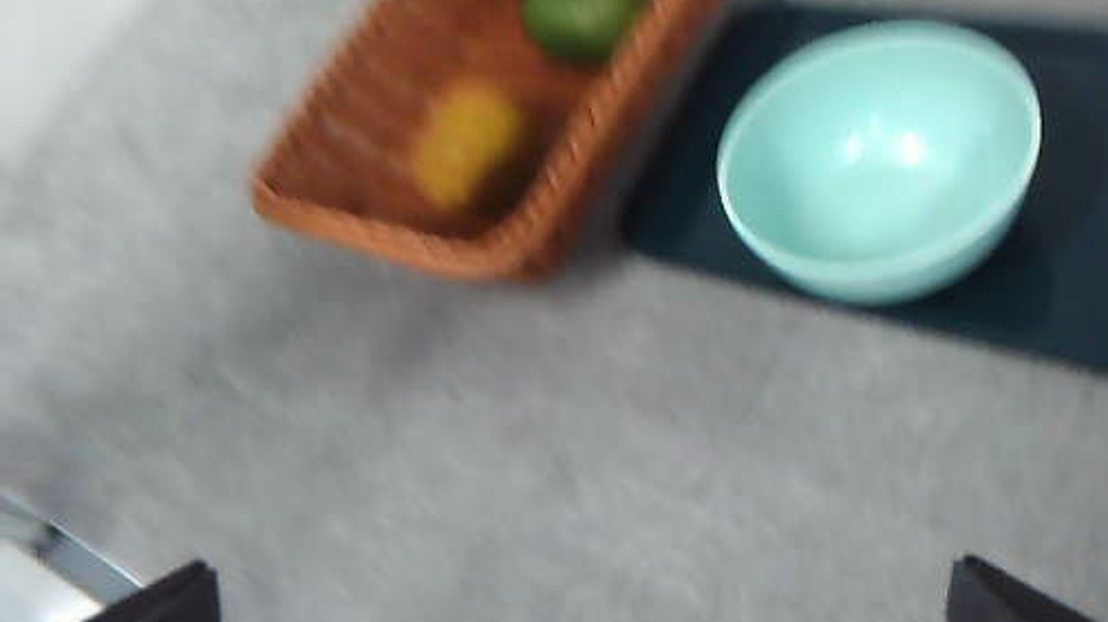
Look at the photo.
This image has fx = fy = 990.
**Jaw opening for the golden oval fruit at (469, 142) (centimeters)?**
6.3 cm

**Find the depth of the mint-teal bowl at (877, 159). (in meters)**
0.438 m

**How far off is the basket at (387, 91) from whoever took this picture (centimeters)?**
56.5 cm

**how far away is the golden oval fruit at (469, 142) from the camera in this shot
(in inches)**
18.9 in

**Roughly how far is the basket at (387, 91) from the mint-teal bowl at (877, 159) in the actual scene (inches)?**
11.0 in

